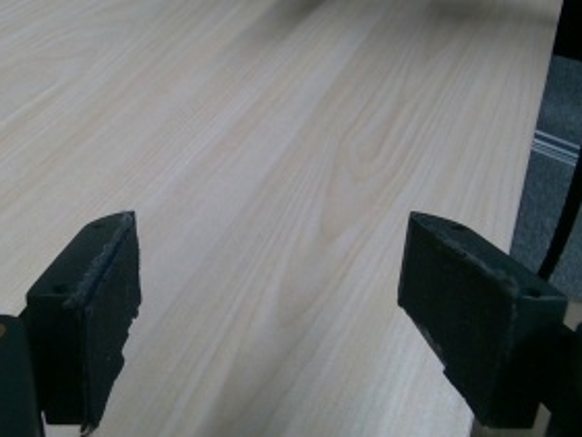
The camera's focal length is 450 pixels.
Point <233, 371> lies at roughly 15.0 centimetres from the camera.
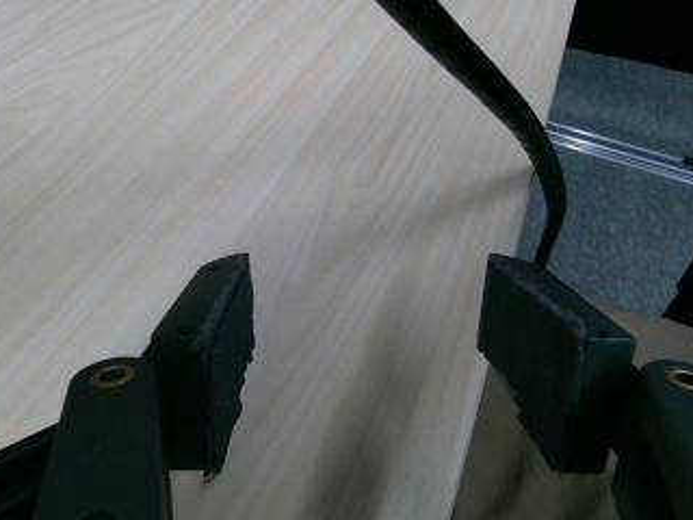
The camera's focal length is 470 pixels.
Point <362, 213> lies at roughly 20.2 centimetres from the camera.
